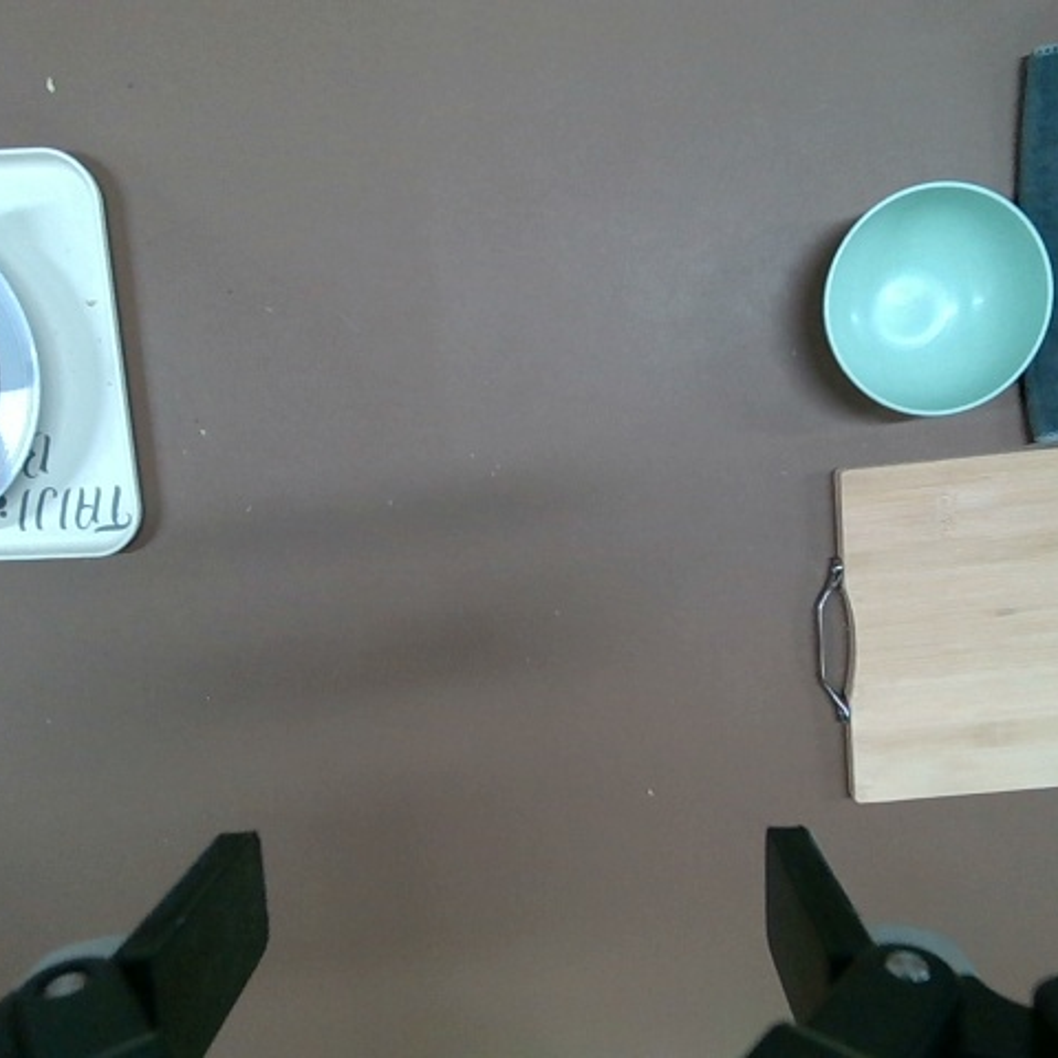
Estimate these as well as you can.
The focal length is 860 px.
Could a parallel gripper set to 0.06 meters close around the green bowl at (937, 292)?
no
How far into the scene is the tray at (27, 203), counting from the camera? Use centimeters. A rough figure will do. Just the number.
55
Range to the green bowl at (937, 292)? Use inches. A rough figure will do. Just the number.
21
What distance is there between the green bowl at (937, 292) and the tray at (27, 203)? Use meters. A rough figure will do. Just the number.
0.59
